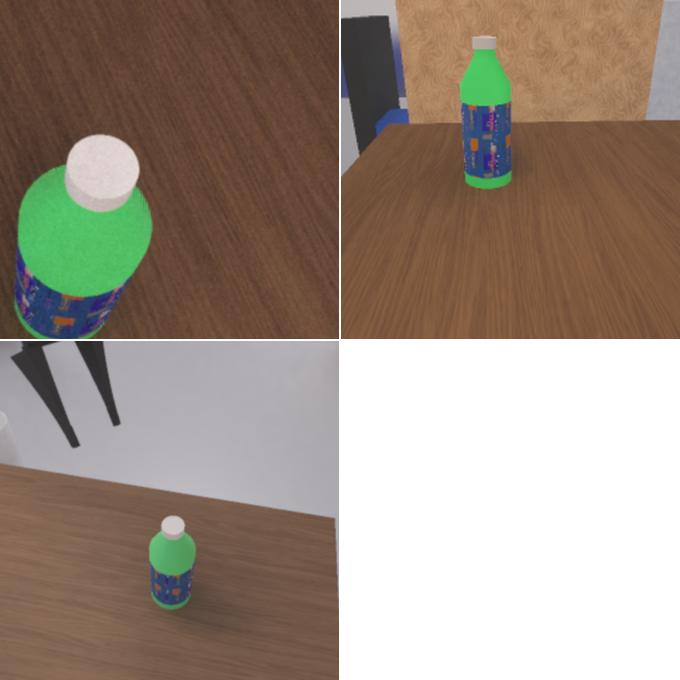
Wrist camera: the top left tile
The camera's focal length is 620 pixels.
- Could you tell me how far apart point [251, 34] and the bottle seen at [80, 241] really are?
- ~35.9 cm
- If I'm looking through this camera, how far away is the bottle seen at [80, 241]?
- ~27.5 cm
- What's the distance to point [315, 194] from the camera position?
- ~50.9 cm
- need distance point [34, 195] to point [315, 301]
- ~25.9 cm
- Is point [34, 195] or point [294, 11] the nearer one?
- point [34, 195]
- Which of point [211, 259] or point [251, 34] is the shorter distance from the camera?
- point [211, 259]
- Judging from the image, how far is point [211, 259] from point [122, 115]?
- ~13.7 cm
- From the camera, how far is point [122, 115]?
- ~50.1 cm
